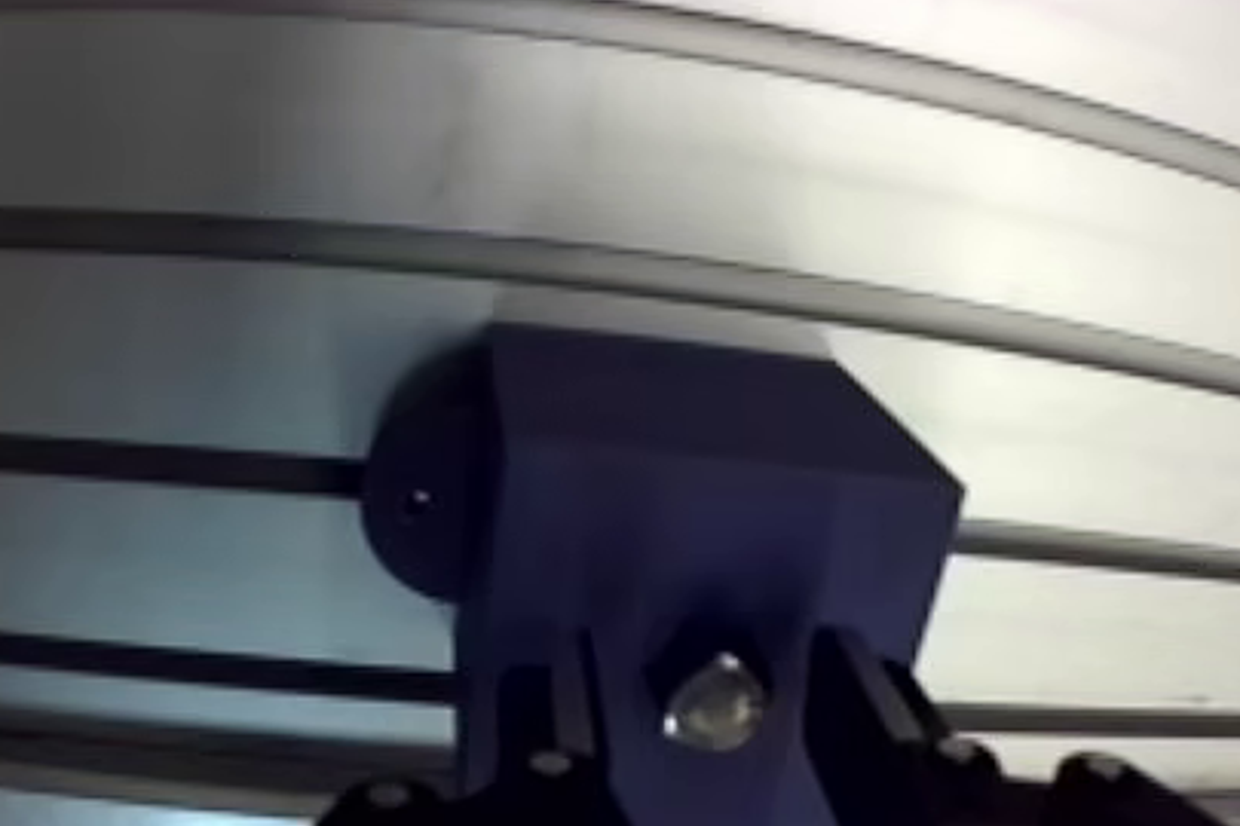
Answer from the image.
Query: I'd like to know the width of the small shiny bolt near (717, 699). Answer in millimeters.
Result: 15 mm
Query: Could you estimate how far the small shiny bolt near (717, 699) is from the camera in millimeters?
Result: 180 mm
